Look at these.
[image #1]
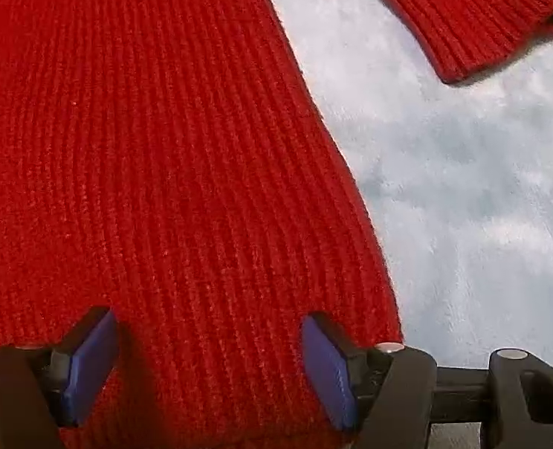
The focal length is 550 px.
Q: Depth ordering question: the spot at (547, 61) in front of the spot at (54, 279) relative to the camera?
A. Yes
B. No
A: B
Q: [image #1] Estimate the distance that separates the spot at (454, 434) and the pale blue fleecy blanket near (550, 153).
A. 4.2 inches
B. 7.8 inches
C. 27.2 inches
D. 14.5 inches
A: A
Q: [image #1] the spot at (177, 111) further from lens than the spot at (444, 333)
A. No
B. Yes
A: B
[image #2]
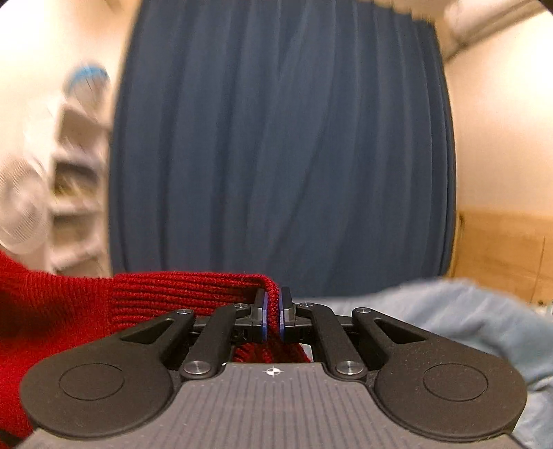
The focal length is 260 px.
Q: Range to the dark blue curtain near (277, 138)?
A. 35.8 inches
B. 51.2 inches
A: B
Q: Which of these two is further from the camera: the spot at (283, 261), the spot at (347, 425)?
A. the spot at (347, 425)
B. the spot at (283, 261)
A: B
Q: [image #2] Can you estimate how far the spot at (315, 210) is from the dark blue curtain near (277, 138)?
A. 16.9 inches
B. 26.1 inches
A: A
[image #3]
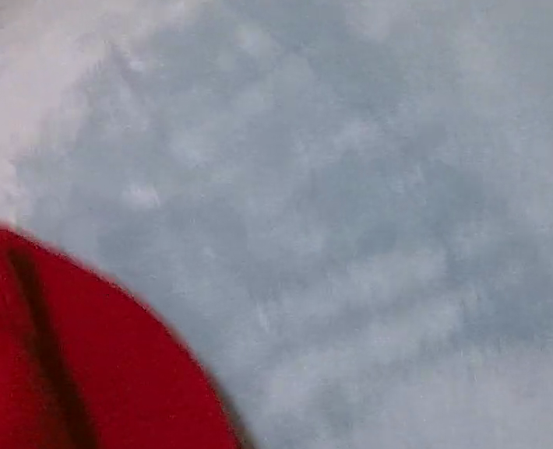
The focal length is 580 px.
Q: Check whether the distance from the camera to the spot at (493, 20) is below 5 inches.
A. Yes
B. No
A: B
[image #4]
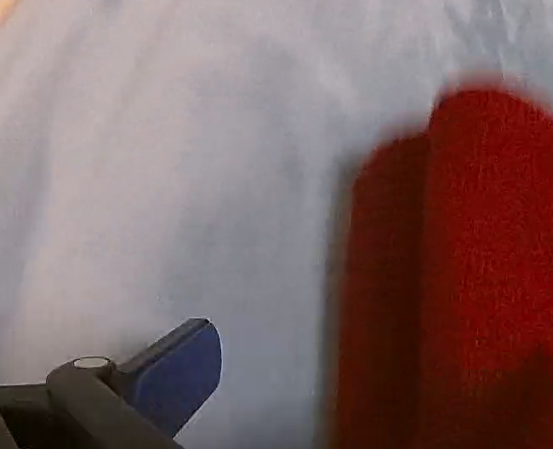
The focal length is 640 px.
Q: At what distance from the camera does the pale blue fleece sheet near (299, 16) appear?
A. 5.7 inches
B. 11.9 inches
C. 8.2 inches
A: B
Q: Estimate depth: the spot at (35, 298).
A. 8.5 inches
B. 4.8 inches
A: A
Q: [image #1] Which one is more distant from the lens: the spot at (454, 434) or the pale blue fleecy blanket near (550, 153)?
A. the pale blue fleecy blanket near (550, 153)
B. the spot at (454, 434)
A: A
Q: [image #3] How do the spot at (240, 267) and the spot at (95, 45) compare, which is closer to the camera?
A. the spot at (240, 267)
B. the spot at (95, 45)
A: A
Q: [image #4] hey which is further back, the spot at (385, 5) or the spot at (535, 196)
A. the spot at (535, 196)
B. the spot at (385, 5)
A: B
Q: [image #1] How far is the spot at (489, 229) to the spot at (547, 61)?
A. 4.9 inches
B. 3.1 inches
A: B
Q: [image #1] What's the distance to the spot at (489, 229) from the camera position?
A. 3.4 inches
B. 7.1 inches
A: B
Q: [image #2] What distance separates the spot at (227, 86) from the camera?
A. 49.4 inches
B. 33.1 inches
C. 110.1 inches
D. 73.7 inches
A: A
